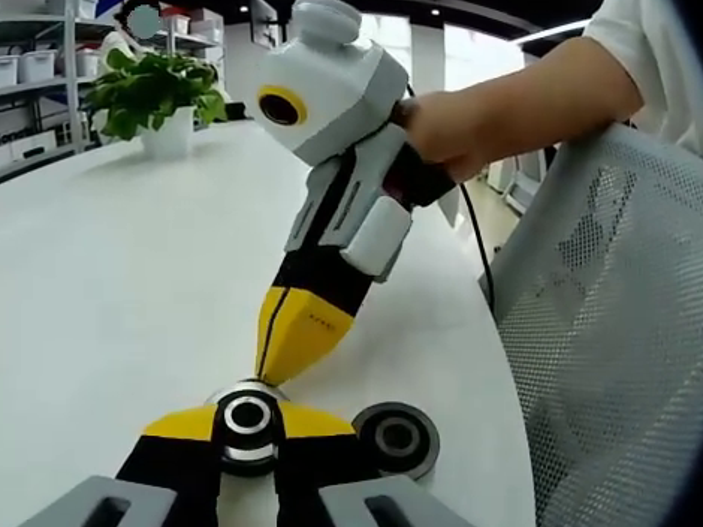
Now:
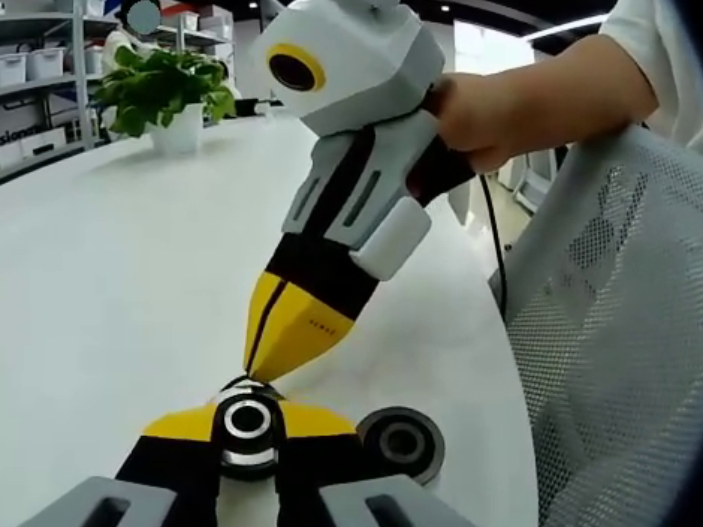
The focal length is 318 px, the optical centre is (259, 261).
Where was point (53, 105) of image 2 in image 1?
[43, 108]
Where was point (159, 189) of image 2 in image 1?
[150, 192]
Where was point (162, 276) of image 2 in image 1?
[155, 277]
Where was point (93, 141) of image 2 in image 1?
[83, 144]
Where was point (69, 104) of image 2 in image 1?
[60, 107]
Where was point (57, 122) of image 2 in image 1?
[48, 125]
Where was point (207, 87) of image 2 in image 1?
[197, 90]
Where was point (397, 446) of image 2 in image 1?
[392, 440]
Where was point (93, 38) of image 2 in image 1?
[84, 41]
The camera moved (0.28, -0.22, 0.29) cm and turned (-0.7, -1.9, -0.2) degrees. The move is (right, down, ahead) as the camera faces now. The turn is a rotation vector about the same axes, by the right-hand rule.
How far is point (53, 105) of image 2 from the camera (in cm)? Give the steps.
Match in image 1: (43, 108)
Lens distortion: too large to triangulate
Estimated depth ≈ 208.6 cm
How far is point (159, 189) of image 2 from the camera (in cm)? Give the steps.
Match in image 1: (150, 192)
Lens distortion: small
Corrected for the turn = (150, 192) rotated by (0.7, 1.9, 0.2) degrees = (162, 188)
Disparity in x = 162 − 159 = 3 px, too small to triangulate
Estimated depth ≈ 48.1 cm
